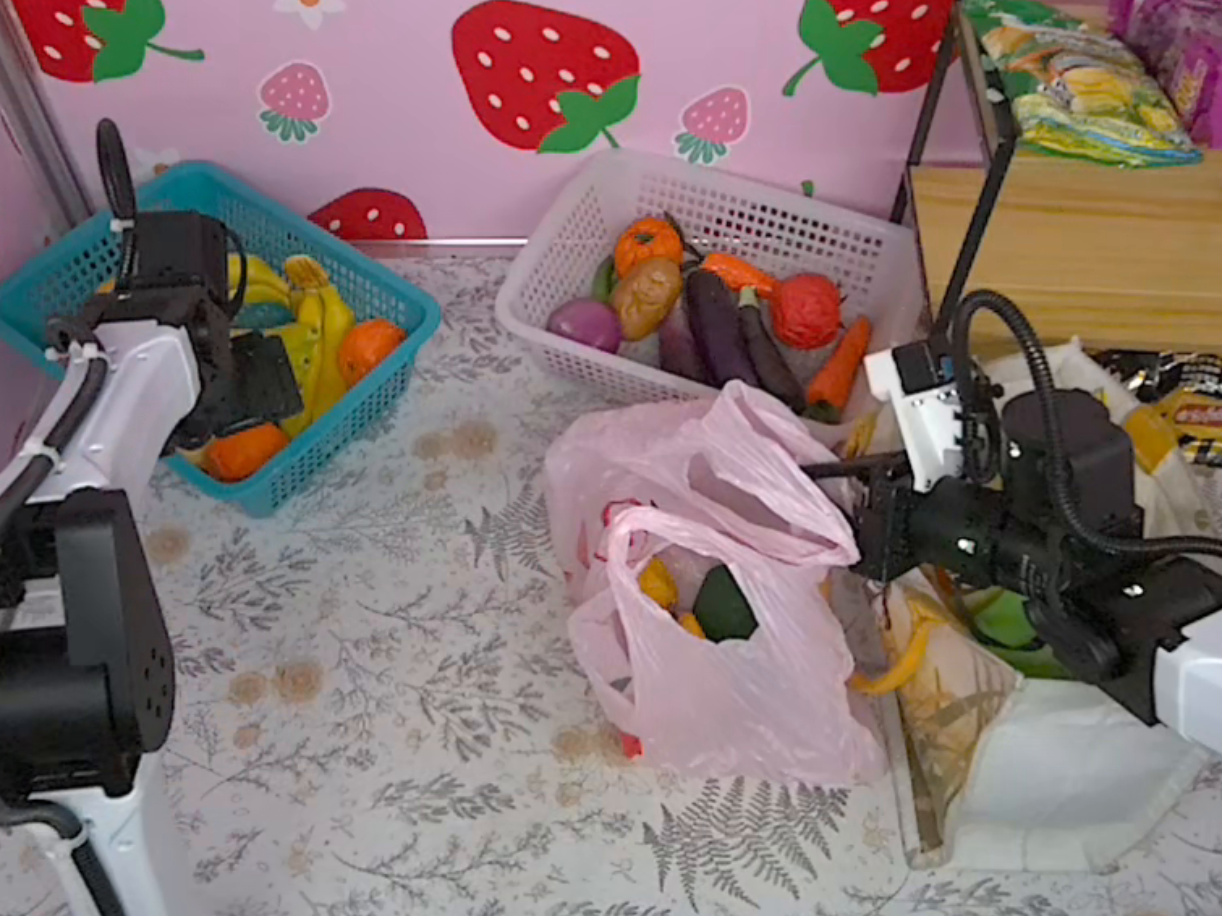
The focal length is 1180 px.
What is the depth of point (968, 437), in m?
0.725
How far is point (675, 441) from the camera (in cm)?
76.3
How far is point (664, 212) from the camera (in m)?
1.196
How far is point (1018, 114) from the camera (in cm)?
79.7
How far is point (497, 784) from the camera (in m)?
0.888
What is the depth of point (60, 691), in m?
0.520
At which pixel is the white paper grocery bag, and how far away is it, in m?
(1070, 777), 0.762 m
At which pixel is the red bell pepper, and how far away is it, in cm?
(806, 311), 110.5 cm
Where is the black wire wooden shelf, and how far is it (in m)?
(1005, 241), 0.864 m
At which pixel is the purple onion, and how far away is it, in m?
(591, 322), 1.107 m
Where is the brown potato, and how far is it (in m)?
(648, 290), 1.116 m
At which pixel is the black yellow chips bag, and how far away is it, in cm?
(1187, 403), 100.3 cm
